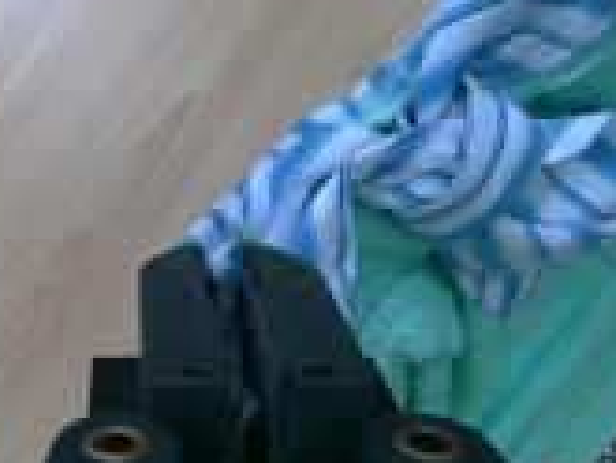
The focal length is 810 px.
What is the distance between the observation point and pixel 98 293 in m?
0.287

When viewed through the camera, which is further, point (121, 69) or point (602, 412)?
point (121, 69)

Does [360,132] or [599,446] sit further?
[599,446]

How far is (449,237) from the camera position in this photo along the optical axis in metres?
0.120

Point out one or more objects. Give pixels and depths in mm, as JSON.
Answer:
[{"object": "blue-and-white striped cloth", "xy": [487, 147], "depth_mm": 107}]

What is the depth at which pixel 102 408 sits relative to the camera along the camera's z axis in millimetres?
83

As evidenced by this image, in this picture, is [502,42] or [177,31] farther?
[177,31]

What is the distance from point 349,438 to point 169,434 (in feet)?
0.054

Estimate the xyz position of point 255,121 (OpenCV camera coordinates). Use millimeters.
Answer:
(-21, -42, 319)

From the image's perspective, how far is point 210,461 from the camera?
0.077 m

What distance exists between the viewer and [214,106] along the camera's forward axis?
0.323 m

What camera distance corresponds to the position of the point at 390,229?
12.1cm

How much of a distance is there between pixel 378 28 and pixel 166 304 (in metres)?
0.266

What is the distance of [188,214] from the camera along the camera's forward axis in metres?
0.300

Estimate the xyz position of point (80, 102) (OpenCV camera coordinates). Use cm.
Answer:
(-9.5, -5.4, 32.9)

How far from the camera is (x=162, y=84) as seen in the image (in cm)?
33.0

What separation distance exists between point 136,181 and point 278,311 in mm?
236

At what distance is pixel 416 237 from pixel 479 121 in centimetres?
2.1
